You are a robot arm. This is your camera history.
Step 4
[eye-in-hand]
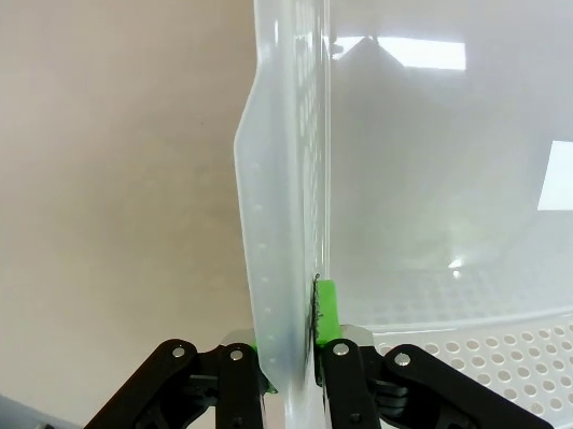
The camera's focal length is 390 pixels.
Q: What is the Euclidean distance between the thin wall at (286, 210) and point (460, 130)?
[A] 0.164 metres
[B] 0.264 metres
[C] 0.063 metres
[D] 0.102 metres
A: D
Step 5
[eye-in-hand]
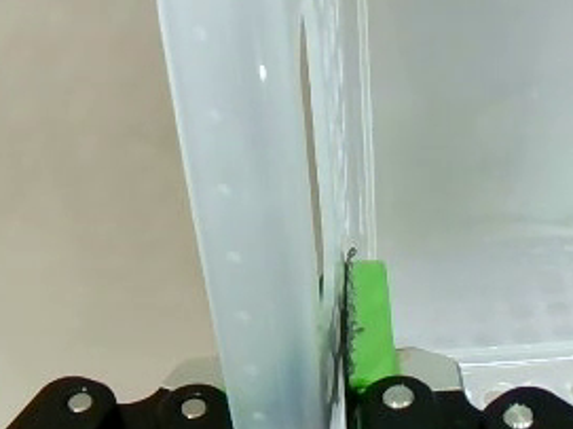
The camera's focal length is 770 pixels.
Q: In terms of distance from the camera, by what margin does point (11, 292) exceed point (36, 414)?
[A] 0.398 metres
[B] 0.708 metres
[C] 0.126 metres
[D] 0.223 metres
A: C
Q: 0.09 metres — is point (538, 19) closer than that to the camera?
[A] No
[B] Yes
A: A
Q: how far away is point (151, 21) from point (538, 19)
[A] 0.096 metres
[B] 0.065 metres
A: A
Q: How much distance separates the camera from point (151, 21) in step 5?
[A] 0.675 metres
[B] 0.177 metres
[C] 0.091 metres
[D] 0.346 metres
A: B
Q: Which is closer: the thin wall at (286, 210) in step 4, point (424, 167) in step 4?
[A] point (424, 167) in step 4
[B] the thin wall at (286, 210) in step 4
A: B
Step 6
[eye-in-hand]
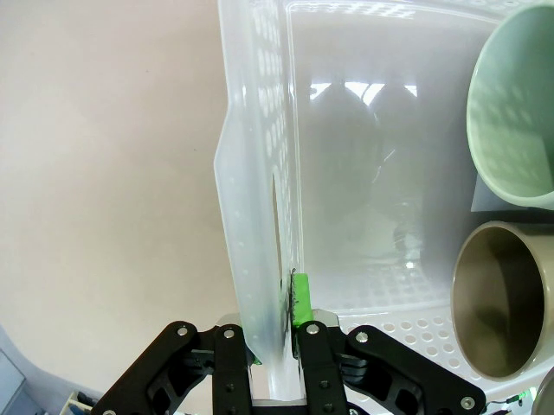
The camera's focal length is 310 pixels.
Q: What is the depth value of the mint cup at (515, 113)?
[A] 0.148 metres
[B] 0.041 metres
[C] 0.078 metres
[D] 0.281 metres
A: A
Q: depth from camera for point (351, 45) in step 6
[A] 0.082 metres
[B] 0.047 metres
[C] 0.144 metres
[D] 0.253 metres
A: C
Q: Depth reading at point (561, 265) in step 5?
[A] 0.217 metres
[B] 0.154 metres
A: A
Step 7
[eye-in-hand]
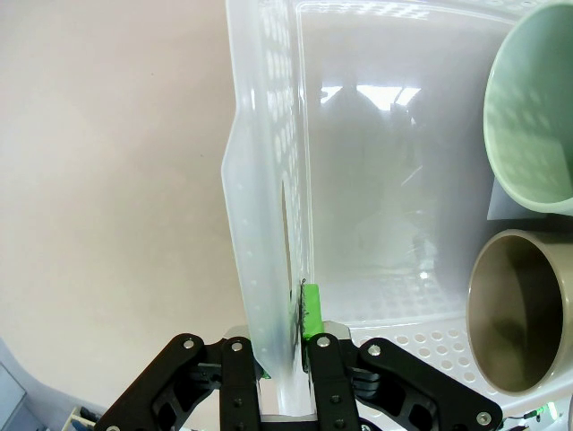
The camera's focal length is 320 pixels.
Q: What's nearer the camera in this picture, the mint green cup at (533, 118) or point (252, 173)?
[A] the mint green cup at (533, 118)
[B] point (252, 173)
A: B
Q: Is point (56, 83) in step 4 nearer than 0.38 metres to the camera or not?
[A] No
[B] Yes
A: B
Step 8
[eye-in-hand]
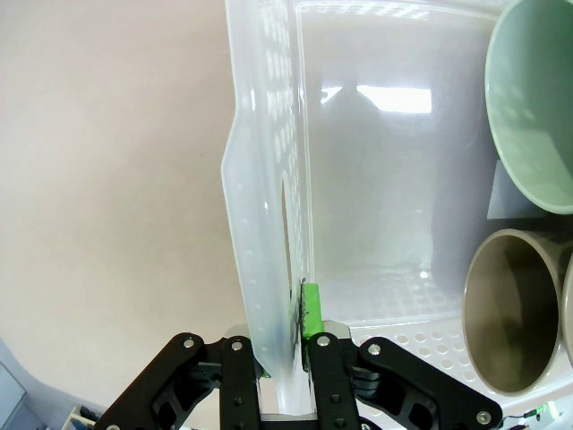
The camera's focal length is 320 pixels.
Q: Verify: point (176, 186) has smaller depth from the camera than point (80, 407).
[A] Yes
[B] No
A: A
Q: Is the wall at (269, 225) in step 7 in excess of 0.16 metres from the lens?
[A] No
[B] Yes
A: A
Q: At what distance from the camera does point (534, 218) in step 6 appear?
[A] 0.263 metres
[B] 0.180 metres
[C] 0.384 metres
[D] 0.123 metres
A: B
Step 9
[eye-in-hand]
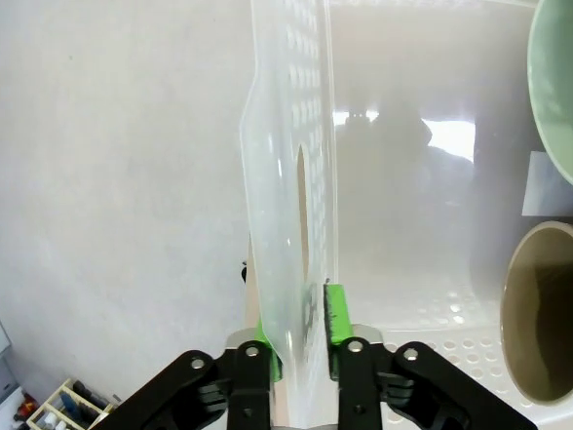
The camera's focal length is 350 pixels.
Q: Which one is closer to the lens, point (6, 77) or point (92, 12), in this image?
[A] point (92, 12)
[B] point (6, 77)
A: A
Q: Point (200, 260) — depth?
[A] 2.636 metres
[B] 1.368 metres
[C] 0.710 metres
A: B
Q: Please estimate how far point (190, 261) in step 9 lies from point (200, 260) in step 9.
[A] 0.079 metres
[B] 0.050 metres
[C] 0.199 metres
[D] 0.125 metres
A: B
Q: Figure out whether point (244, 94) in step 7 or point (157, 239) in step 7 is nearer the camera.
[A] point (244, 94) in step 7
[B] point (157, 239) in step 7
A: A
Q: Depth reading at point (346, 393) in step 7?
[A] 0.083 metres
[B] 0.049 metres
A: A
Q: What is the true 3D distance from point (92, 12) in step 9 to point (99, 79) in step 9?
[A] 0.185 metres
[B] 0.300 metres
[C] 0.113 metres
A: B
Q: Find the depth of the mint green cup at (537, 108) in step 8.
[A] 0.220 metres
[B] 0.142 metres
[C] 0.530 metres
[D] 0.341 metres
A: B
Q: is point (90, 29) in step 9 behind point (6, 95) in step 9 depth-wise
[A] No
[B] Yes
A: A
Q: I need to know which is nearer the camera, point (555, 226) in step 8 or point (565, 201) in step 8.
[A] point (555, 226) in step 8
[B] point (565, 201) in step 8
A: B
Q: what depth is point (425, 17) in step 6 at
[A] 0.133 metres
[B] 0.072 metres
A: A
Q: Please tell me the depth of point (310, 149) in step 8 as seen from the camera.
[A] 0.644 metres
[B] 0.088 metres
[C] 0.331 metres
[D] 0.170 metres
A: D
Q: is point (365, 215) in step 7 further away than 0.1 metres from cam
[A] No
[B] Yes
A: B
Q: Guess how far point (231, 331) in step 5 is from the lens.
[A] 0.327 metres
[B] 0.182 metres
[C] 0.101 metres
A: C
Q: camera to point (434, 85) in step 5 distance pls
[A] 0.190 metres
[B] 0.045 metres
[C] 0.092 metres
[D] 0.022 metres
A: A
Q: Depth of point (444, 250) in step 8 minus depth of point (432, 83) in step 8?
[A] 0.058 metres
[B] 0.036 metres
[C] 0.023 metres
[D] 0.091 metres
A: B
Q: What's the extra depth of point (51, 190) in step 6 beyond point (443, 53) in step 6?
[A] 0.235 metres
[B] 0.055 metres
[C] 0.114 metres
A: B
